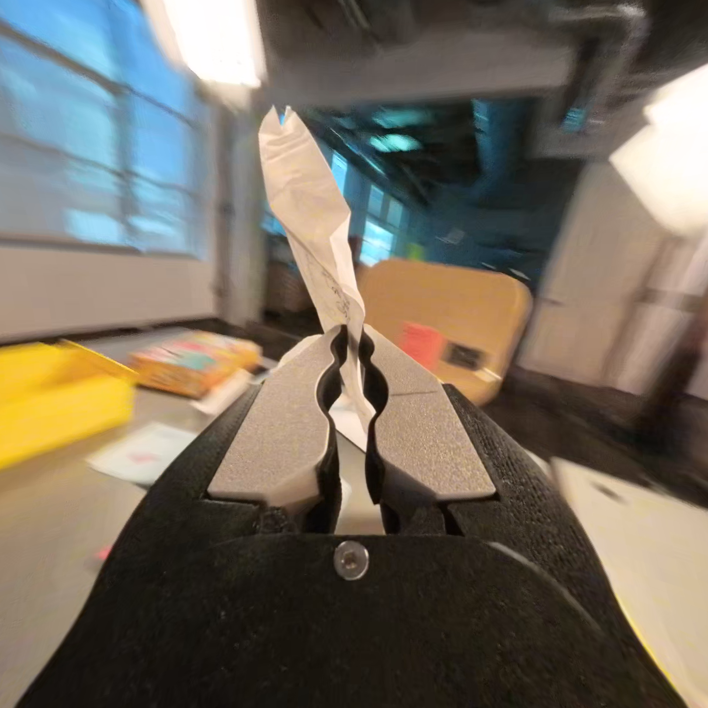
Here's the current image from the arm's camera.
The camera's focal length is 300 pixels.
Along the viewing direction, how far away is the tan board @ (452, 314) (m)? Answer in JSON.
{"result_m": 0.549}

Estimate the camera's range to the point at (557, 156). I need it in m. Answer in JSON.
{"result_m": 3.164}

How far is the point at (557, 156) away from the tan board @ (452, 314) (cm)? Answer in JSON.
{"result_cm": 386.0}

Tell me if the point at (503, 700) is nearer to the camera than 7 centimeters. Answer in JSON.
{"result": true}

